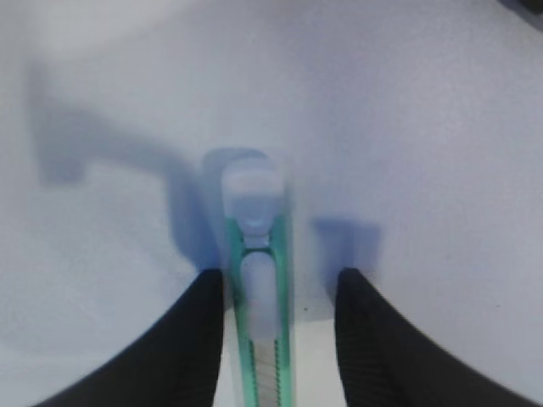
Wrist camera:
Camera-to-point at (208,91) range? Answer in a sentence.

From the lens, the point at (208,91) is about 3.8 inches away.

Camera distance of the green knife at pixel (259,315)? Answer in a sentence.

Looking through the camera, the green knife at pixel (259,315) is about 4.5 inches away.

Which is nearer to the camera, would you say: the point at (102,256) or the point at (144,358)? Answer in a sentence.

The point at (102,256) and the point at (144,358) differ in depth, and the closer of them is the point at (144,358).

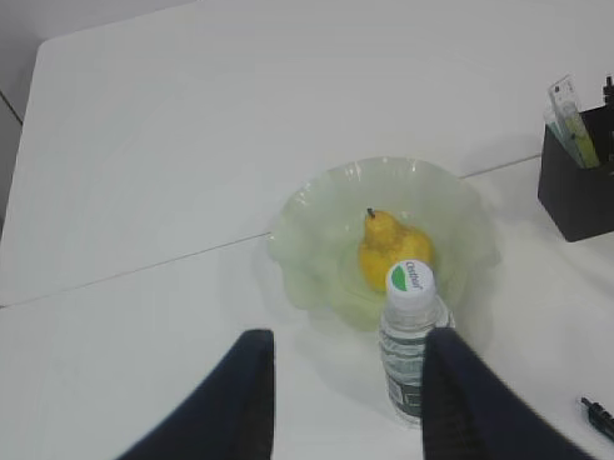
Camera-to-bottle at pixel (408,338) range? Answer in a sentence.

From the lens, the bottle at pixel (408,338) is about 16.6 inches away.

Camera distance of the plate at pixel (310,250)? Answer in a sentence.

Looking through the camera, the plate at pixel (310,250) is about 25.2 inches away.

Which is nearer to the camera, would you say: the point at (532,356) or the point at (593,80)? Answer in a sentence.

The point at (532,356) and the point at (593,80) differ in depth, and the closer of them is the point at (532,356).

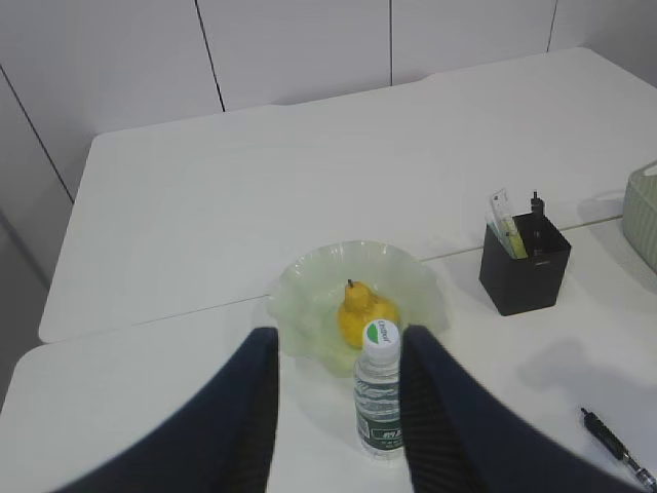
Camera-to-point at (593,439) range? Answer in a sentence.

From the lens, the point at (593,439) is about 20.5 inches away.

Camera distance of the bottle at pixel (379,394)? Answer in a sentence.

Looking through the camera, the bottle at pixel (379,394) is about 17.8 inches away.

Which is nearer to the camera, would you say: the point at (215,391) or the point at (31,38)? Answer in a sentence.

The point at (215,391) and the point at (31,38) differ in depth, and the closer of them is the point at (215,391).

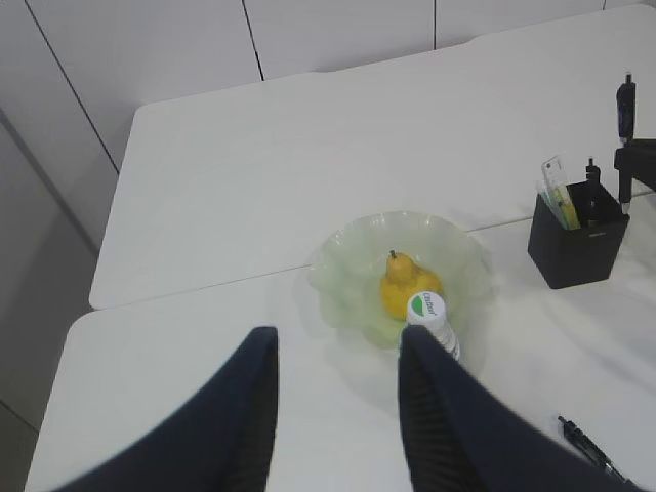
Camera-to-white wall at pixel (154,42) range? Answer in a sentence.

From the lens, the white wall at pixel (154,42) is about 41.7 inches away.

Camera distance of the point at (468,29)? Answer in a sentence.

Looking through the camera, the point at (468,29) is about 44.9 inches away.

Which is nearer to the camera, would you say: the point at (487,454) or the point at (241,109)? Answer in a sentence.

The point at (487,454) and the point at (241,109) differ in depth, and the closer of them is the point at (487,454).

